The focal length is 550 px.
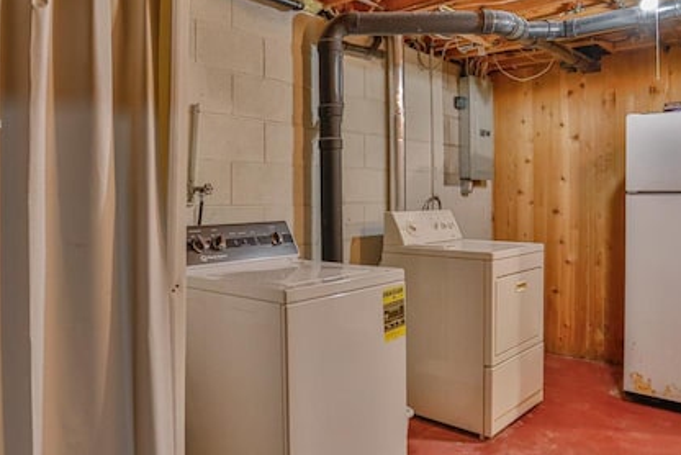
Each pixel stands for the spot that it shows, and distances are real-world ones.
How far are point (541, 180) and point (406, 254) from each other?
5.62 feet

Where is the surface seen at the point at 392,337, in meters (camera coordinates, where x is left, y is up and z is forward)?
(-0.19, -0.42, 2.09)

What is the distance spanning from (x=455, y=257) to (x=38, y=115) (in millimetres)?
2135

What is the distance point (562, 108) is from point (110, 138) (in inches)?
141

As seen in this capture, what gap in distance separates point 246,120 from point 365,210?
1.04 metres

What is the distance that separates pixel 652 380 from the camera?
3.24 metres

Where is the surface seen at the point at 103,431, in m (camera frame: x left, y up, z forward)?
(0.61, -0.52, 1.36)

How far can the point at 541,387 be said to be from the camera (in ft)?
10.6

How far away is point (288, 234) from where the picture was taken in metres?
2.60

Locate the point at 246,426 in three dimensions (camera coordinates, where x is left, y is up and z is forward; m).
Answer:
(0.32, -0.67, 1.82)

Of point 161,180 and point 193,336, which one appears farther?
point 193,336

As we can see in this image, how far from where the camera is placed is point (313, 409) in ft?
5.84

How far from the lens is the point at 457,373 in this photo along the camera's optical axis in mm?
2871

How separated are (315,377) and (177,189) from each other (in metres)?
0.77

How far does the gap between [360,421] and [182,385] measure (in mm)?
747

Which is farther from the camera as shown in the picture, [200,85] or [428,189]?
[428,189]

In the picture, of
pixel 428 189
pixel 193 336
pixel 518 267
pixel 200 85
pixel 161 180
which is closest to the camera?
pixel 161 180

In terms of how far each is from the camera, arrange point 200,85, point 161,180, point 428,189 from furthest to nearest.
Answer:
point 428,189 > point 200,85 > point 161,180

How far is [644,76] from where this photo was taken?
12.4 feet

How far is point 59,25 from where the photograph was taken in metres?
1.28

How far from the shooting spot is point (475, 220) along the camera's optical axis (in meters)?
4.31

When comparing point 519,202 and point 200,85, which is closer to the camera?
point 200,85

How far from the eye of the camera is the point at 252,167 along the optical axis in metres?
2.70
